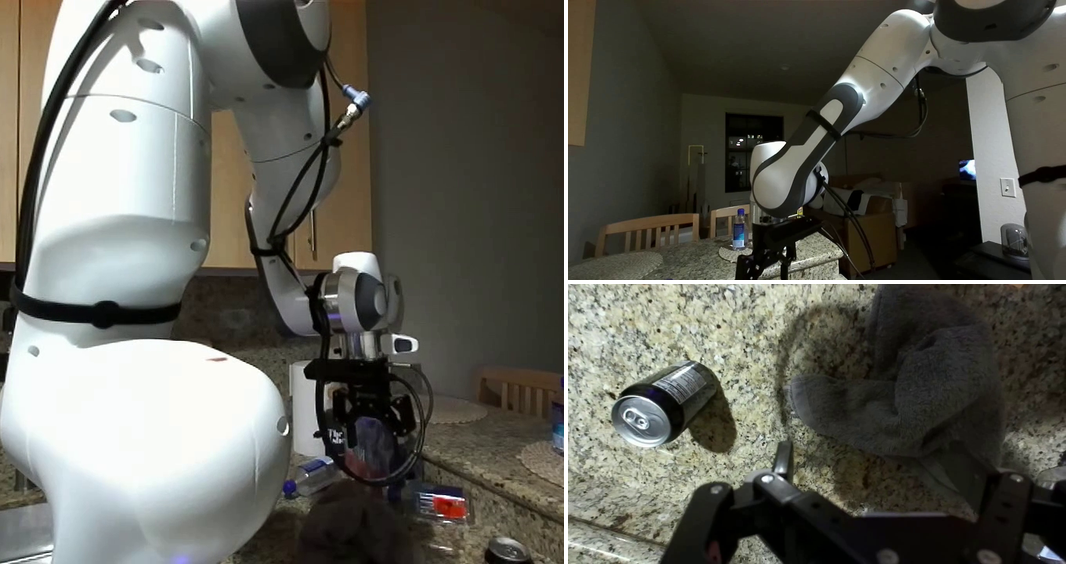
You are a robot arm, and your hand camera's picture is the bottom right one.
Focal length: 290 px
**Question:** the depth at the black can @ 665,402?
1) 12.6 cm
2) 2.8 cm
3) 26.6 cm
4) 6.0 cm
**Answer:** 3

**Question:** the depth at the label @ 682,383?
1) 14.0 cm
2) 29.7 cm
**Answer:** 2

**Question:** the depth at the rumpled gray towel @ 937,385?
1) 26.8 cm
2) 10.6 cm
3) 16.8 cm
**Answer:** 1

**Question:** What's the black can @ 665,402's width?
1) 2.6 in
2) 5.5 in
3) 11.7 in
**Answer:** 1

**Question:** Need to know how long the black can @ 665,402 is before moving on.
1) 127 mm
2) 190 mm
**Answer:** 1

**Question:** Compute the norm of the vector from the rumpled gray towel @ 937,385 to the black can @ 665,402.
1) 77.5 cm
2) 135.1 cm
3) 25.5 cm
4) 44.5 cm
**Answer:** 3

